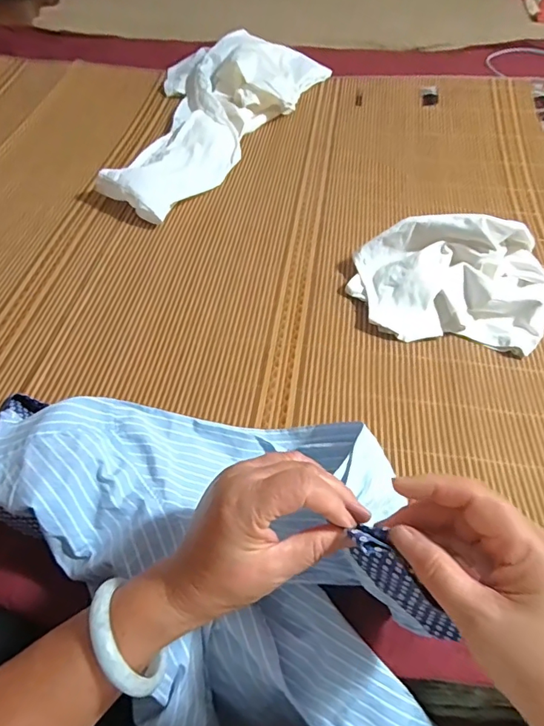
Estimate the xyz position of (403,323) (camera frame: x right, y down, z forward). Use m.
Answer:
(0.166, -0.049, 0.603)

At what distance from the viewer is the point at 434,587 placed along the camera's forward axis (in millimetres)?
263

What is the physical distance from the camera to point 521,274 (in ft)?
2.104

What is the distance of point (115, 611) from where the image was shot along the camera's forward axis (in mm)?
312

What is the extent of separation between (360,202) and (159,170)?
1.099ft

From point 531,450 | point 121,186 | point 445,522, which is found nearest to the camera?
point 445,522

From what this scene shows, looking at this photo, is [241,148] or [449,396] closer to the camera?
[449,396]

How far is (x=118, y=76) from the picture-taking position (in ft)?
3.459

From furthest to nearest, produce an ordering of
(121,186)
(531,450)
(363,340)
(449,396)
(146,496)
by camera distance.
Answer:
(121,186) → (363,340) → (449,396) → (531,450) → (146,496)

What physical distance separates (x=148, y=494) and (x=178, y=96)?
899 millimetres

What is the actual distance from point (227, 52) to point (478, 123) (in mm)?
539

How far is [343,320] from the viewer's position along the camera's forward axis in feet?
2.071

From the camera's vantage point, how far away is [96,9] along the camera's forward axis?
1.429 metres

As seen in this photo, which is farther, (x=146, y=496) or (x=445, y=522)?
(x=146, y=496)

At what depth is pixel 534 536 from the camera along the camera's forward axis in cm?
25.3

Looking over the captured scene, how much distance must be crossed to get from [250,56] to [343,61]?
0.930ft

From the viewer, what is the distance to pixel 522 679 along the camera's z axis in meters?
0.245

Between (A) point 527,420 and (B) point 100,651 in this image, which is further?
(A) point 527,420

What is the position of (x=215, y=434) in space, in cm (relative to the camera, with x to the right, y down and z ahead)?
(-5.6, 7.1, 47.7)

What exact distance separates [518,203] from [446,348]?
1.275ft

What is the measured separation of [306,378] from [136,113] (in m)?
0.767

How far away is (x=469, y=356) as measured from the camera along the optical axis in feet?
1.949

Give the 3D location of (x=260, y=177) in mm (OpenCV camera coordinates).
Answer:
(-21, -323, 836)
